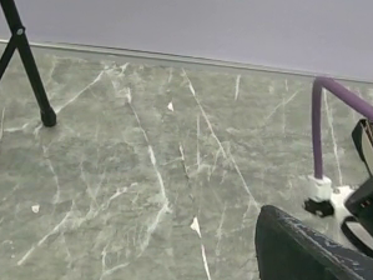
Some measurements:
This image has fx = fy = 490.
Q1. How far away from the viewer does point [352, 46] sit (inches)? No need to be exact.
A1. I'd say 32 inches.

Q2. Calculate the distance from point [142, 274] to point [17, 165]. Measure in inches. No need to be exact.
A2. Estimated: 7 inches.

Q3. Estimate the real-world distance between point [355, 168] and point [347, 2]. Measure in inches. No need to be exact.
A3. I'd say 10 inches.

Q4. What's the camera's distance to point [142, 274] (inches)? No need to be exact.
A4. Somewhere near 19 inches.

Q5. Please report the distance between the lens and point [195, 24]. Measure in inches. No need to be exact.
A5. 29 inches from the camera.

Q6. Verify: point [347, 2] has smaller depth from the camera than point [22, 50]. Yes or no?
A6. no

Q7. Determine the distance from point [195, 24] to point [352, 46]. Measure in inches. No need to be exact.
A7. Somewhere around 10 inches.

